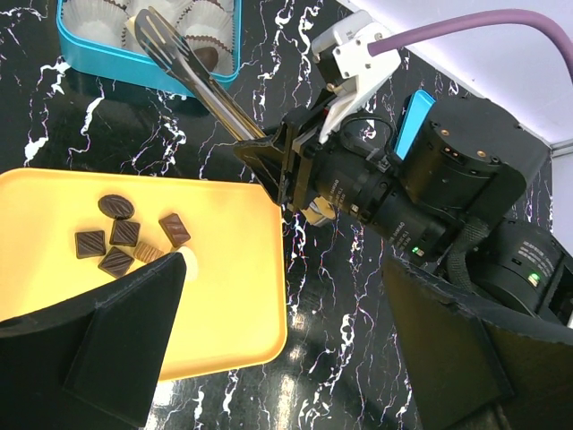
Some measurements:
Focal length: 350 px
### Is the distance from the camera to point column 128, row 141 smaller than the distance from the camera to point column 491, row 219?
Nope.

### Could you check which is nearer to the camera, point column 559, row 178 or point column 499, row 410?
Point column 499, row 410.

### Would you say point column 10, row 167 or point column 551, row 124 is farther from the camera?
Point column 551, row 124.

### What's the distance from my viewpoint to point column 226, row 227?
432 mm.

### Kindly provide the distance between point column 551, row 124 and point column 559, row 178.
139 mm.

